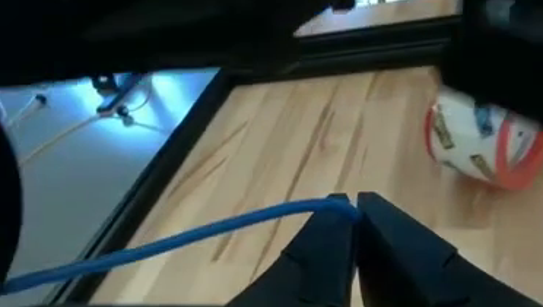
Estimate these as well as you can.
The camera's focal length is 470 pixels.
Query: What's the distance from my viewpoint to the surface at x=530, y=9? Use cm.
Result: 7.3
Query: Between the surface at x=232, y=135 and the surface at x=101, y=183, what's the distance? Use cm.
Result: 179.2
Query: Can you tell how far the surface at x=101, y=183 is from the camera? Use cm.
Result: 215.7
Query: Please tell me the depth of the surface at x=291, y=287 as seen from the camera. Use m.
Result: 0.065
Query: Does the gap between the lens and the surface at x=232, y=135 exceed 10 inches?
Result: Yep.
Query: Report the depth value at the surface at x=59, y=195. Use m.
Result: 2.204
